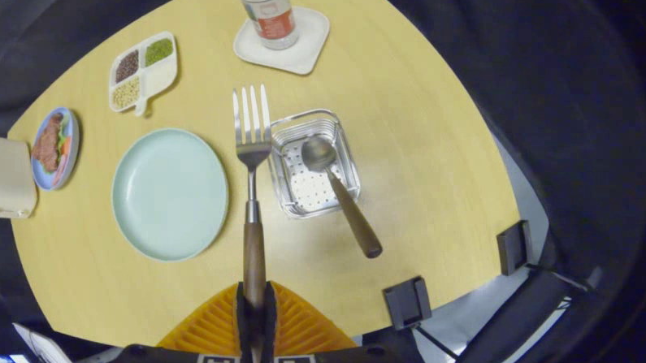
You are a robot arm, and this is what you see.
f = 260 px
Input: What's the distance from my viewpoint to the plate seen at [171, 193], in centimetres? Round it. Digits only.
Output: 32
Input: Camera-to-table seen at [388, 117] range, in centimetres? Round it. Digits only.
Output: 33
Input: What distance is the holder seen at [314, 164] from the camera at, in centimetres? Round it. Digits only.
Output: 31
